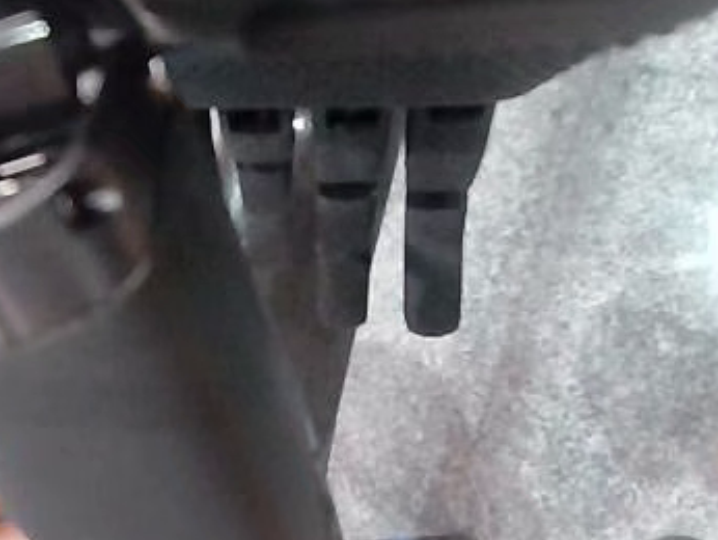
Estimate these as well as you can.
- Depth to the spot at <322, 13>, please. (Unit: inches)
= 1.9
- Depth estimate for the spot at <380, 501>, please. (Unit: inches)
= 21.3
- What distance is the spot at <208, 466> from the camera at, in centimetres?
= 5.8
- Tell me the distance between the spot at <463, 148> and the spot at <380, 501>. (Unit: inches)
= 18.8
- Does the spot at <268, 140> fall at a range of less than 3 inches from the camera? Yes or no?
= No.
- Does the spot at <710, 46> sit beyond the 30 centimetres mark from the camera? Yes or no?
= Yes.
